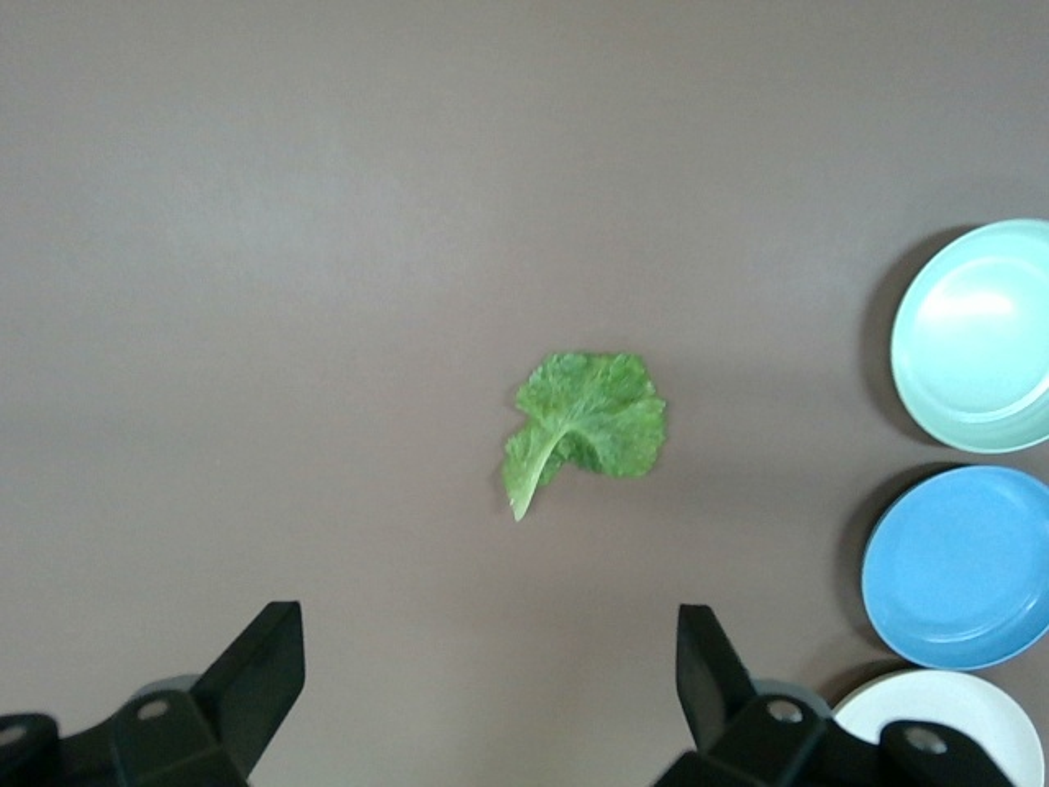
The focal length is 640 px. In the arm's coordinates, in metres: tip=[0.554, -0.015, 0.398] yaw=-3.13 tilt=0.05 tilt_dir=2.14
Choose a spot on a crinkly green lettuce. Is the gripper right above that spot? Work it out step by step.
Crinkly green lettuce: at (592, 405)
Where the gripper would land: (507, 413)
Gap right in the image ≈ 0.074 m
Gap up in the image ≈ 0.008 m
Image right, in the arm's axes = (cos(yaw), sin(yaw)) = (cos(-3.13), sin(-3.13)) = (-1.000, -0.012)
Image up, in the arm's axes = (-sin(yaw), cos(yaw)) = (0.012, -1.000)
Move = gap right * image right + gap up * image up = 0.074 * (-1.000, -0.012) + 0.008 * (0.012, -1.000) = (-0.074, -0.009) m
Goal = tip + move = (0.554, -0.015) + (-0.074, -0.009) = (0.480, -0.024) m
Length of the move = sqrt((-0.074)^2 + (-0.009)^2) = 0.075 m
Lined up (within 0.02 m)? 0.075 >= 0.02, so no
